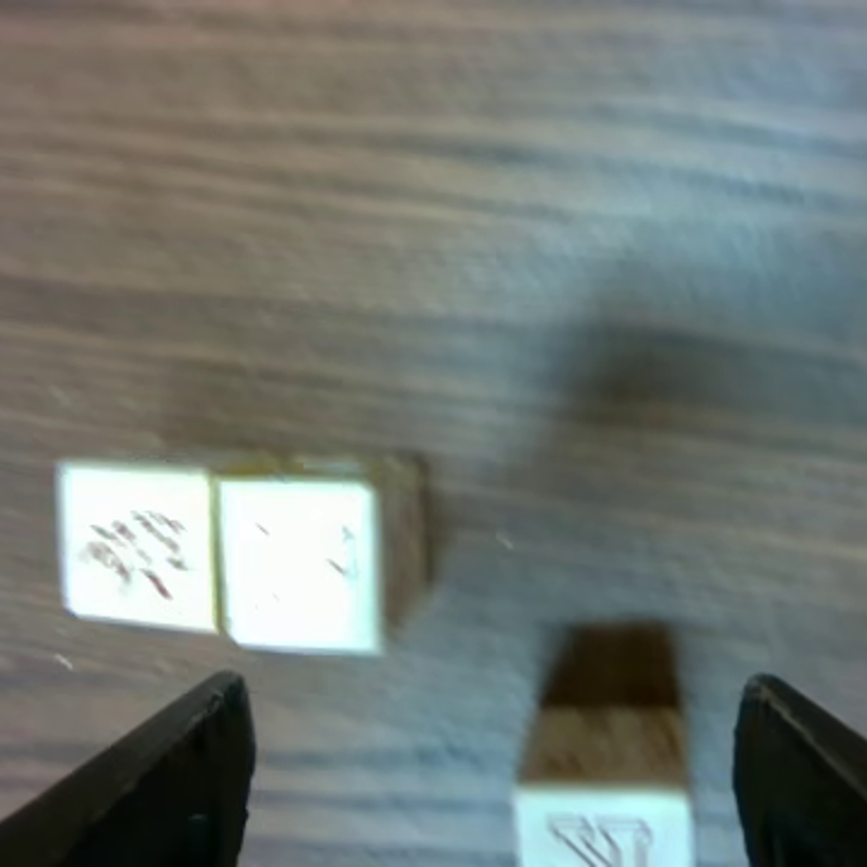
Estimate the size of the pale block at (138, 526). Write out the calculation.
Actual span ~ 2.9 cm
Endpoints: (138, 463), (138, 622)
Span in pixels = 622 - 463 = 159 px
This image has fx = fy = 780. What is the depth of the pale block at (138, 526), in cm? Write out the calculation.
Distance = focal length * actual span / span in pixels = 780 * 2.9 / 159 = 14.2 cm
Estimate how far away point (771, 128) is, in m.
0.141
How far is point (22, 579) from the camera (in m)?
0.183
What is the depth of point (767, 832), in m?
0.084
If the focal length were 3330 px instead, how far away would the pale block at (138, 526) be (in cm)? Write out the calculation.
Distance = focal length * actual span / span in pixels = 3330 * 2.9 / 159 = 60.7 cm
